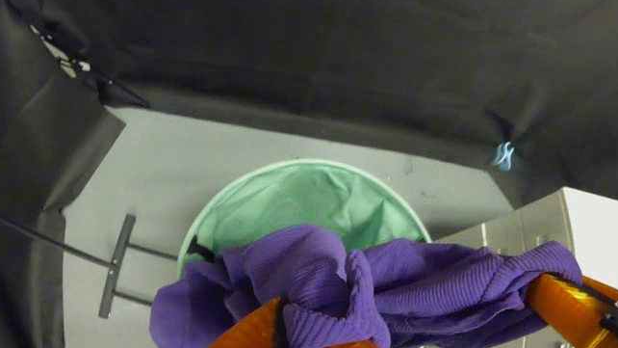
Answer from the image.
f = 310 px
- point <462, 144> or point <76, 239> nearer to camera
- point <76, 239>
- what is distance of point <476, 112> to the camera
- 83.5 centimeters
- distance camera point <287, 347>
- 10.6 centimeters
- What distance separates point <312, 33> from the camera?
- 62.3 centimeters
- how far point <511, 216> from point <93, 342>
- 109.1 centimeters
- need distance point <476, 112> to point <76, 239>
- 125.7 centimeters
